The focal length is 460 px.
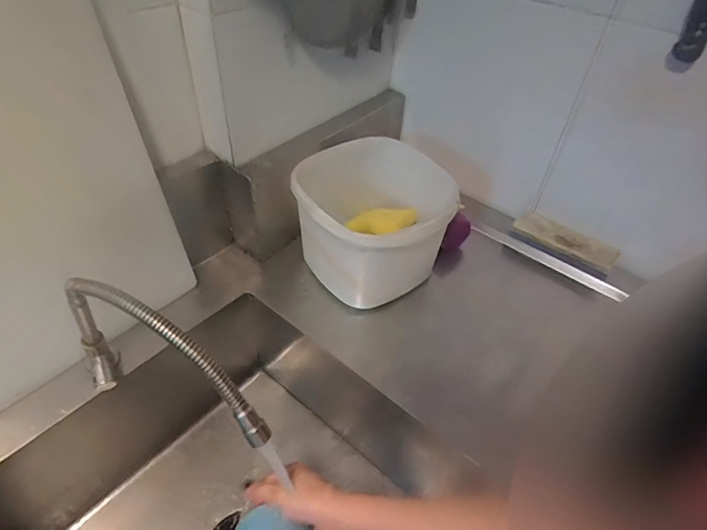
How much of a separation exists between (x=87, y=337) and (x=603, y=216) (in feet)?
2.687

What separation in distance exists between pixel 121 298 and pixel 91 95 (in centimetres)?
27.4

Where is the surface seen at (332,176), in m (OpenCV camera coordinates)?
(-0.033, -0.139, 0.715)

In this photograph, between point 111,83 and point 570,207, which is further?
point 570,207

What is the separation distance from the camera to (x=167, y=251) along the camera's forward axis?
656 millimetres

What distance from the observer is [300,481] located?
472mm

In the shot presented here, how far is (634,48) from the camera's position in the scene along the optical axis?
0.687 meters

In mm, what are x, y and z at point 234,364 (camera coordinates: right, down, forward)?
(-224, 188, 860)

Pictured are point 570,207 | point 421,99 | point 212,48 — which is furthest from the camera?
point 421,99

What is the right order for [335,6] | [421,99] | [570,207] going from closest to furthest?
[335,6]
[570,207]
[421,99]

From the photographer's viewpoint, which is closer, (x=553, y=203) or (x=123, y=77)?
(x=123, y=77)

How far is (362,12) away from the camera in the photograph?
2.317ft

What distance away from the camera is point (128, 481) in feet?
2.371

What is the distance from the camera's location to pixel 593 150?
2.335ft

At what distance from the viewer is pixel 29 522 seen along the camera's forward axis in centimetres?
61.4

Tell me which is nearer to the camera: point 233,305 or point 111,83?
point 111,83

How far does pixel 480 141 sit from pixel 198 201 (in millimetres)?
895

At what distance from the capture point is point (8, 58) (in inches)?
18.52

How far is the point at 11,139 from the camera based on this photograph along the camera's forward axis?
0.502 meters

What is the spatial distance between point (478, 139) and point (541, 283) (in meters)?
0.658

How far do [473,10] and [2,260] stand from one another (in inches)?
30.49

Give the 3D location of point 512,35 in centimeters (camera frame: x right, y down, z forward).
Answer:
(28.4, -40.9, 81.2)

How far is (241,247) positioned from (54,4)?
423mm
